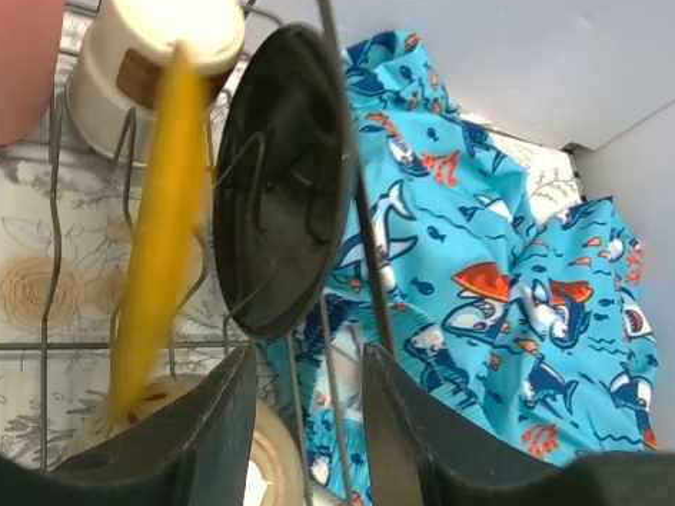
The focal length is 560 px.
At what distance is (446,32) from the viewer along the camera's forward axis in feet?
1.527

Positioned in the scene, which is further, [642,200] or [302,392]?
[642,200]

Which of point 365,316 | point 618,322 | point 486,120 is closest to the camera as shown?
point 365,316

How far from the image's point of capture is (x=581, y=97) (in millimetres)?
569

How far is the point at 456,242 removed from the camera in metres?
0.375

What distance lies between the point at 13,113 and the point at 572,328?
0.420 meters

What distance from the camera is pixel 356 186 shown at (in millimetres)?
269

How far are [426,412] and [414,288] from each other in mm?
282

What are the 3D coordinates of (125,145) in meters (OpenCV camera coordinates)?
(-0.107, -0.054, 0.283)

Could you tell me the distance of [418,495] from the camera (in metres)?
0.068

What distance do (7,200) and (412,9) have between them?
31.5 cm

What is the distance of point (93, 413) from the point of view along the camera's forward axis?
271mm

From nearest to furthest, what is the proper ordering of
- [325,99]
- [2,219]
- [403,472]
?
[403,472] < [325,99] < [2,219]

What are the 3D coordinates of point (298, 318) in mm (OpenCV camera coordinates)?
(-17, 28, 238)

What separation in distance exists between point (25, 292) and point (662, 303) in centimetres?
56.4

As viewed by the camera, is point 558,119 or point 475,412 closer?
point 475,412

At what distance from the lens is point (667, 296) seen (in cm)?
56.5

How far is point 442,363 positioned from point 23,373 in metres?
0.222

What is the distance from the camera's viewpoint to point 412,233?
36.0 cm

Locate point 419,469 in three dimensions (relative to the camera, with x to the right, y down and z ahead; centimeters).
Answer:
(1.0, 2.7, 6.9)

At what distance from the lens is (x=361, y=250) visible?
33.5 cm

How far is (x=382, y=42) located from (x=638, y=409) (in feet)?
1.178

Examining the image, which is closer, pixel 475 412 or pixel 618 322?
pixel 475 412
